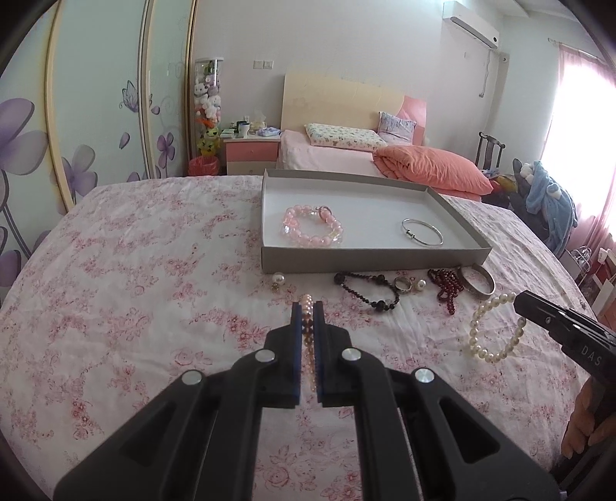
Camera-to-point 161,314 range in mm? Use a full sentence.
Point 161,314 lies at roughly 180 mm from the camera.
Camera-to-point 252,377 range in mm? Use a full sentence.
The camera is separated from point 252,377 by 62 mm.
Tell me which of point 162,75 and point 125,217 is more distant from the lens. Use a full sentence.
Comparing point 125,217 and point 162,75, the more distant object is point 162,75.
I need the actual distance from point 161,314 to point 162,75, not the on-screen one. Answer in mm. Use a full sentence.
The straight-line distance between point 161,314 and point 162,75 is 1751 mm.
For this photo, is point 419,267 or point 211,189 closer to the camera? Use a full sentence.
In the depth comparison of point 419,267 and point 211,189, the closer one is point 419,267.
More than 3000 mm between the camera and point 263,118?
no
